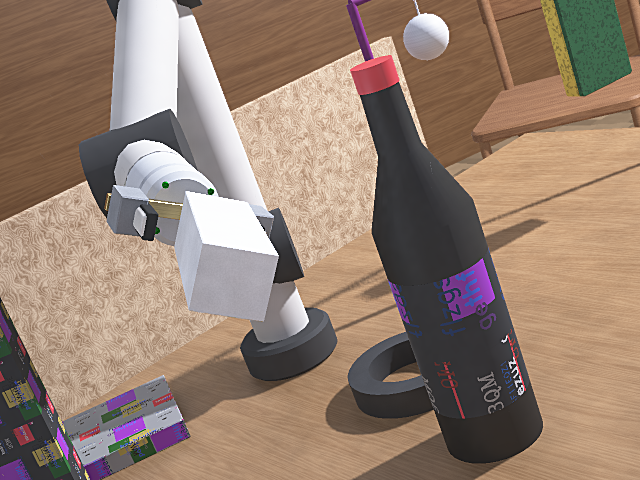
Distance of the block at [224, 258] from the lens, in millimeters?
542 mm
How far does the camera sit from the ball at [426, 37], in millimeters?
968 mm
What is the depth value of the bottle at [445, 284], in millimeters?
662 mm
What's the distance from my viewpoint to the box at [127, 429], in millimeters?
929 mm
